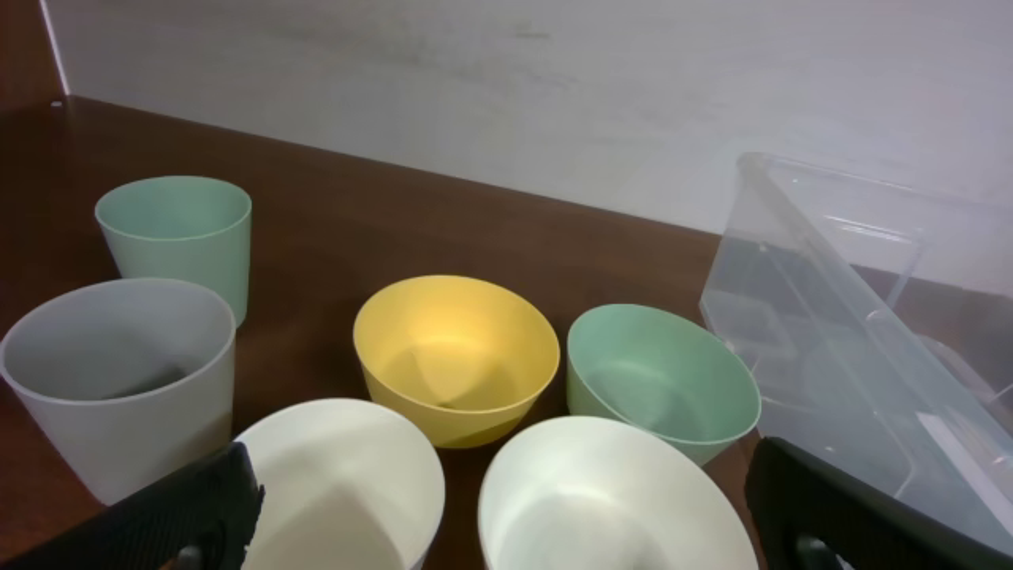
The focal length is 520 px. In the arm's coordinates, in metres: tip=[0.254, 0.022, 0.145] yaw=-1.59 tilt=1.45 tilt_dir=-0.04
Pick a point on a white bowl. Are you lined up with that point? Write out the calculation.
White bowl: pixel (599, 501)
Going straight down, the gripper lands: below the picture
Offset right in the picture ≈ 0.078 m
Offset up in the picture ≈ 0.105 m
Picture right, in the arm's axes = (cos(yaw), sin(yaw)) = (cos(-1.59), sin(-1.59)) = (-0.019, -1.000)
Picture up, in the arm's axes = (-sin(yaw), cos(yaw)) = (1.000, -0.019)
Move = offset right × picture right + offset up × picture up = 0.078 × (-0.019, -1.000) + 0.105 × (1.000, -0.019) = (0.104, -0.080) m
Goal = tip + move = (0.254, 0.022) + (0.104, -0.080) = (0.358, -0.058) m
Length of the move = √(0.104² + (-0.080)²) = 0.131 m
Lined up (within 0.02 m)? 0.131 ≥ 0.02, so no
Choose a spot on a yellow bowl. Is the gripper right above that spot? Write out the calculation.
Yellow bowl: pixel (455, 341)
Going straight down, the gripper lands: below the picture
Offset right in the picture ≈ -0.009 m
Offset up in the picture ≈ 0.219 m
Picture right, in the arm's axes = (cos(yaw), sin(yaw)) = (cos(-1.59), sin(-1.59)) = (-0.019, -1.000)
Picture up, in the arm's axes = (-sin(yaw), cos(yaw)) = (1.000, -0.019)
Move = offset right × picture right + offset up × picture up = -0.009 × (-0.019, -1.000) + 0.219 × (1.000, -0.019) = (0.219, 0.005) m
Goal = tip + move = (0.254, 0.022) + (0.219, 0.005) = (0.473, 0.027) m
Length of the move = √(0.219² + 0.005²) = 0.219 m
Lined up (within 0.02 m)? 0.219 ≥ 0.02, so no
